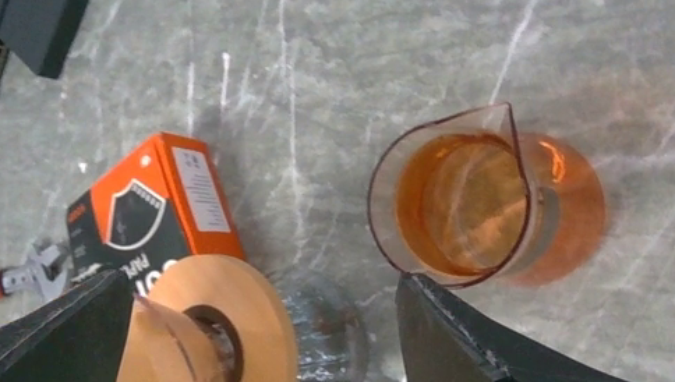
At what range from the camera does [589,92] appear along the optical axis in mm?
356

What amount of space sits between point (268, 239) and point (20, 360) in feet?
1.255

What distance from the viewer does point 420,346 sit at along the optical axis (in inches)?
4.92

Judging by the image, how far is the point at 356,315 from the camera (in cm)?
40.7

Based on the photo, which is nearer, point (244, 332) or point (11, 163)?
point (244, 332)

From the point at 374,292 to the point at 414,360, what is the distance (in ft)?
0.948

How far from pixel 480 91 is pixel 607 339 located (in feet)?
0.532

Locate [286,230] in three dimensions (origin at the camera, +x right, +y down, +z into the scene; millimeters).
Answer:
(-40, 30, 459)

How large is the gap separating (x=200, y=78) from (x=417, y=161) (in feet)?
0.924

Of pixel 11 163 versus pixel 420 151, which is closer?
pixel 420 151

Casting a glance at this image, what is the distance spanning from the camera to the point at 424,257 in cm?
28.9

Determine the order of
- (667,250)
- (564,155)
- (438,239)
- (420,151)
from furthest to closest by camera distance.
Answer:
(564,155) → (667,250) → (438,239) → (420,151)

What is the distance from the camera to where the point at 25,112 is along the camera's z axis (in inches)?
25.53

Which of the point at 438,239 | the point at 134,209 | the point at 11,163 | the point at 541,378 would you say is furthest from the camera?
the point at 11,163

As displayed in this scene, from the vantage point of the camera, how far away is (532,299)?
1.199 feet

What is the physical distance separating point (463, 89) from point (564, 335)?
0.159 m

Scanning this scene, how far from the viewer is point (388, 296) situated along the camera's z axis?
413 millimetres

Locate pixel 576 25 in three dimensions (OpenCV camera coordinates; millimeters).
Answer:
(136, -94, 360)

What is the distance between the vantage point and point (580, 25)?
0.359 metres

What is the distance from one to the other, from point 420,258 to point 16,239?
543 mm

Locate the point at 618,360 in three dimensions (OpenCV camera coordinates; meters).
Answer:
(0.153, 0.093, 0.341)

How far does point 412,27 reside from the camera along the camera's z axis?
0.413m

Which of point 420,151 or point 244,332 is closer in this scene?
point 420,151
